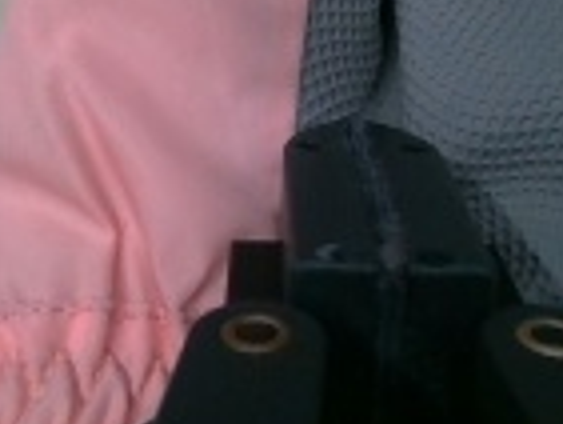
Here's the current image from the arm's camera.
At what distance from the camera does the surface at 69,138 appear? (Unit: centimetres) about 11.4 centimetres
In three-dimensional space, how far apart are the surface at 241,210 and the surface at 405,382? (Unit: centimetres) about 4.1 centimetres
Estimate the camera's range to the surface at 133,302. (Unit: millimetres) about 112 millimetres
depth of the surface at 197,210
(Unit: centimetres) about 11.2 centimetres
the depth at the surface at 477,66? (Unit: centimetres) about 11.4 centimetres
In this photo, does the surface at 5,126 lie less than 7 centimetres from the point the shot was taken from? no
